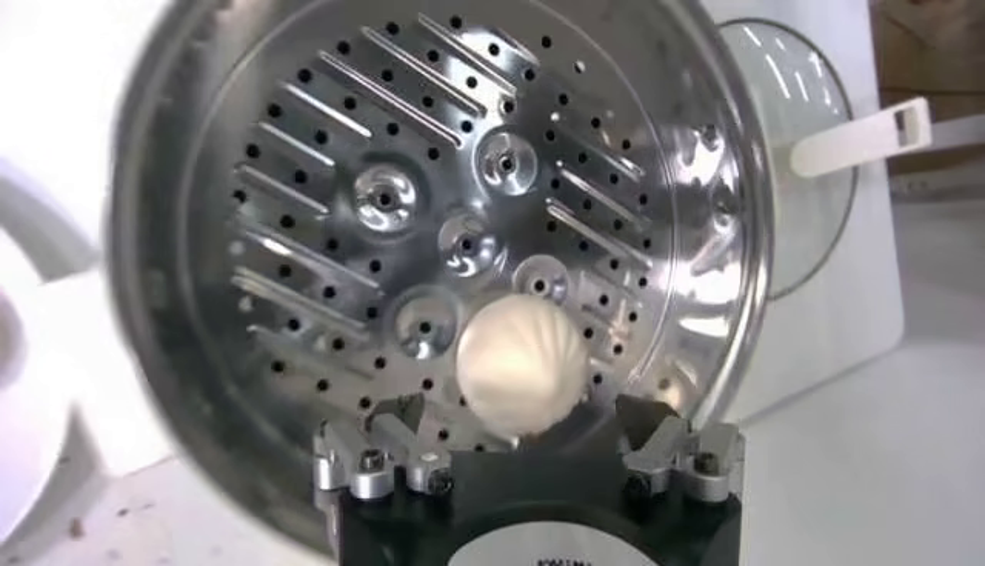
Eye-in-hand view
What width must the gripper clear to close on the bun at (524, 425)? [cm] -> ~6.9 cm
Can you tell how far the bun at (524, 425) is from the camera? [cm] -> ~25.9 cm
